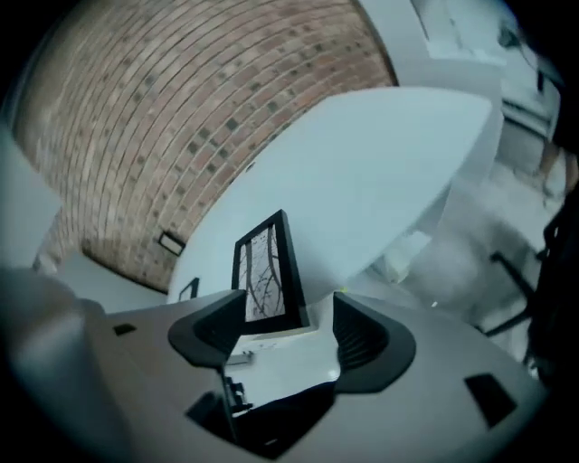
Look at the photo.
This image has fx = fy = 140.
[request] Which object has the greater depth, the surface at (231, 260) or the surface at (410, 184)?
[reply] surface at (231, 260)
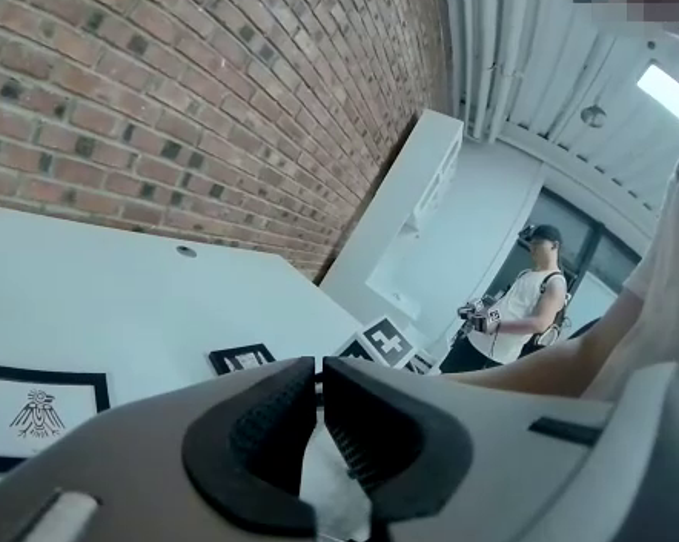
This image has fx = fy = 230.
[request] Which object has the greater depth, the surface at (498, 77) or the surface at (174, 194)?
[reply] surface at (498, 77)
